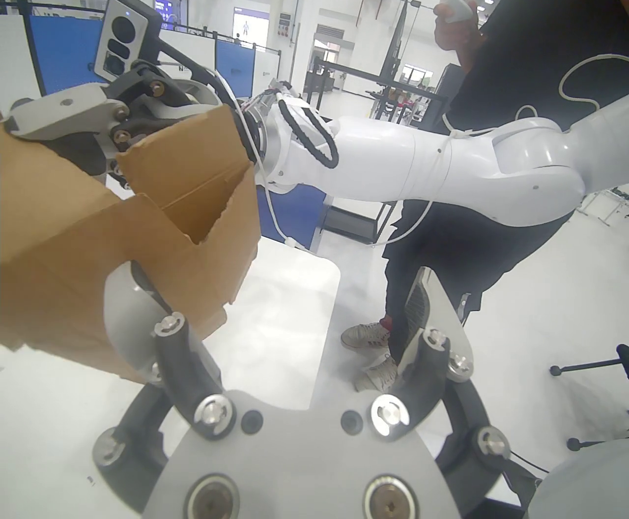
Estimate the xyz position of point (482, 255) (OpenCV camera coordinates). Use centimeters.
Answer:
(42.4, -1.0, 54.9)

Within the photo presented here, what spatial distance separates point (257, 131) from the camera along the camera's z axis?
0.204 m

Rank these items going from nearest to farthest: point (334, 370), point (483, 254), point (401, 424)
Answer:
1. point (401, 424)
2. point (483, 254)
3. point (334, 370)

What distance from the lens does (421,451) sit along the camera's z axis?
2.09 inches

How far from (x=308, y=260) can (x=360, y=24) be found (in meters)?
7.521

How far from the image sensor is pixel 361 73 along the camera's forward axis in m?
1.413

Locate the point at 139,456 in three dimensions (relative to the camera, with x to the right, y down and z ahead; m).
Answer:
(-0.047, 0.055, 0.062)

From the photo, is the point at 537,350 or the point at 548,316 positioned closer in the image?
the point at 537,350

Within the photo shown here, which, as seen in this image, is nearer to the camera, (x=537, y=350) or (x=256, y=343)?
(x=256, y=343)

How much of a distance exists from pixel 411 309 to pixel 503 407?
1.681 metres

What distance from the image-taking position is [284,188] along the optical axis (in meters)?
0.294

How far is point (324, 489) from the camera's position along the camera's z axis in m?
0.047

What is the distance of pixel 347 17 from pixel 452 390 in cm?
793.4

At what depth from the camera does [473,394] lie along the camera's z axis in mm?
75

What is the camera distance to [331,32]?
5.530m

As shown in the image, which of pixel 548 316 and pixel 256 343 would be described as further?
pixel 548 316

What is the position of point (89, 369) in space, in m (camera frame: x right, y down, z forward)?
(-0.303, 0.154, 0.310)

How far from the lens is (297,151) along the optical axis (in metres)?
0.239

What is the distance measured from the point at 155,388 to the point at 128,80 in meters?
0.158

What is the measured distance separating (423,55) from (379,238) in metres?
5.232

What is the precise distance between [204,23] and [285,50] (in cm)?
201.2

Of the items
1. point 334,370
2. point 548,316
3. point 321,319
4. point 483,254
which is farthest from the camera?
point 548,316

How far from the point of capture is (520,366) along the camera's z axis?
141.5cm
